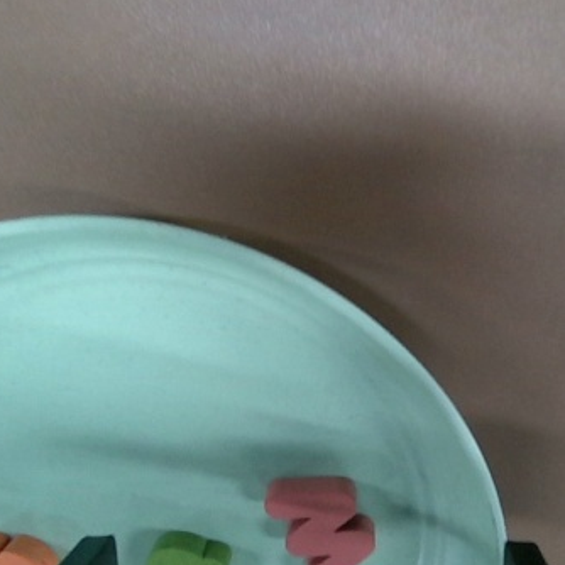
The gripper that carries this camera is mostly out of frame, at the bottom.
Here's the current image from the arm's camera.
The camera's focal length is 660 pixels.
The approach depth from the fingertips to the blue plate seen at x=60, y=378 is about 2.0 cm.
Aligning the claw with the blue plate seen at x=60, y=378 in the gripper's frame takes 7.1 cm to the left and 4.1 cm up.
